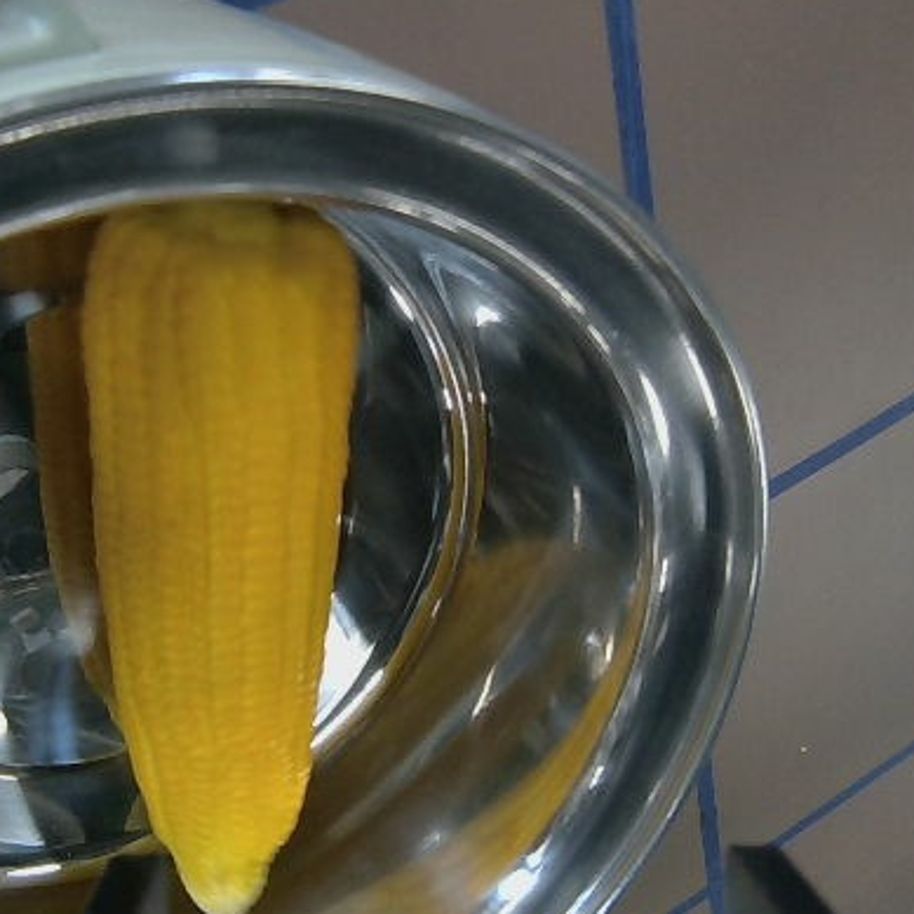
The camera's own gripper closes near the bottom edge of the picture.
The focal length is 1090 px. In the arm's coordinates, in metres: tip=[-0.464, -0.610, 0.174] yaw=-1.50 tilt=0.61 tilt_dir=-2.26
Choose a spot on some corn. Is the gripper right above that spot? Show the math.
Corn: at (219, 306)
Spot straight below the gripper: (237, 610)
Gap right in the image ≈ 0.002 m
Gap up in the image ≈ 0.064 m
Image right, in the arm's axes = (cos(yaw), sin(yaw)) = (cos(-1.50), sin(-1.50)) = (0.071, -0.997)
Image up, in the arm's axes = (-sin(yaw), cos(yaw)) = (0.997, 0.071)
Move = gap right × image right + gap up × image up = 0.002 × (0.071, -0.997) + 0.064 × (0.997, 0.071) = (0.064, 0.003) m
Target = tip + move = (-0.464, -0.610) + (0.064, 0.003) = (-0.400, -0.607) m
Distance to move = √(0.064² + 0.003²) = 0.064 m
Lined up (within 0.02 m)? 0.064 ≥ 0.02, so no
